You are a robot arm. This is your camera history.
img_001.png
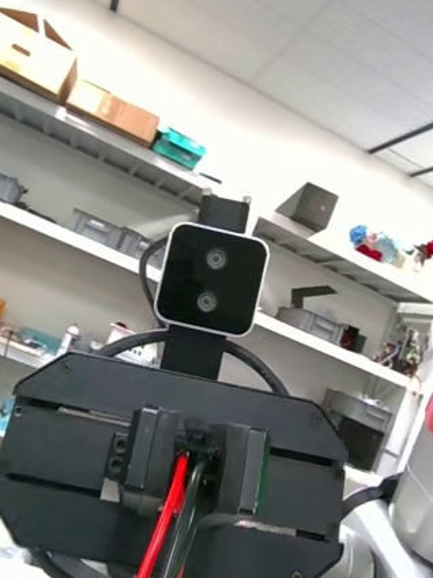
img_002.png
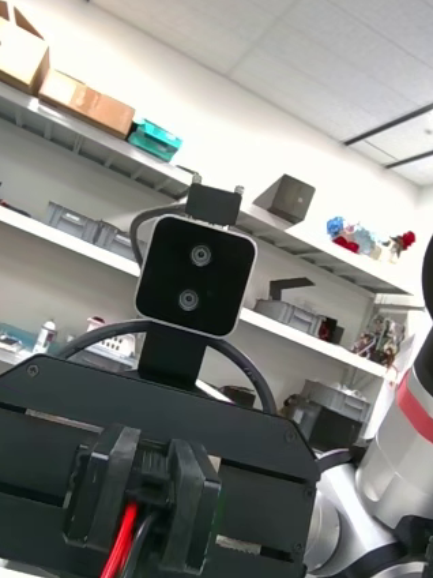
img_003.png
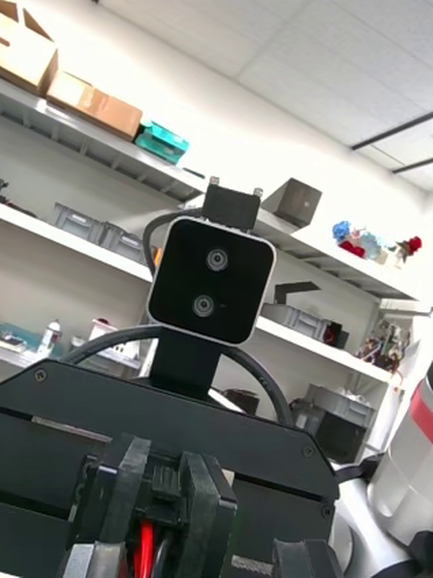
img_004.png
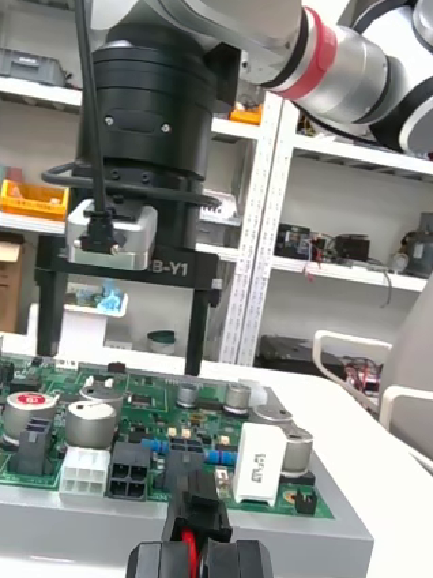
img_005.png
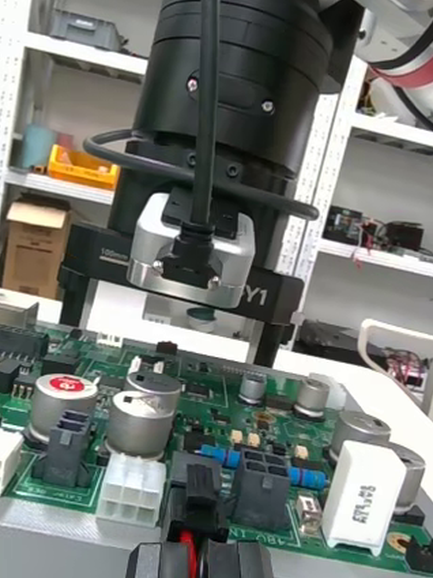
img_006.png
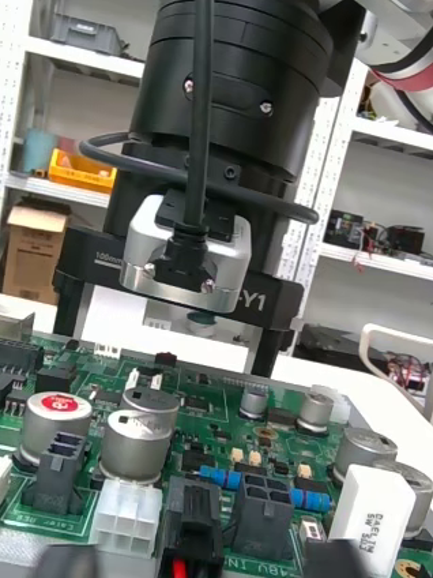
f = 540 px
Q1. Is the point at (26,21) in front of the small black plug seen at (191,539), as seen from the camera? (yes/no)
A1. No.

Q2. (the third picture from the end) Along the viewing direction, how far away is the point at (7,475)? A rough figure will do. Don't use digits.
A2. Eighteen centimetres.

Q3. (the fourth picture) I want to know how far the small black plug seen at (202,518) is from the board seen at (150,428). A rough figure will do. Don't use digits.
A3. Thirteen centimetres.

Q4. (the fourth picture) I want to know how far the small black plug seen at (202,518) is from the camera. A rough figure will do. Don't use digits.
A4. Eleven centimetres.

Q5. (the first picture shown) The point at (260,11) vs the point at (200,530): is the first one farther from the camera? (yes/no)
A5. Yes.

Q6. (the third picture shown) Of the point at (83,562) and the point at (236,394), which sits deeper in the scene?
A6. The point at (236,394).

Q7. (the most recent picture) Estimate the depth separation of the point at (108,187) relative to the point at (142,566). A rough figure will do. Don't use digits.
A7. Two hundred nineteen centimetres.

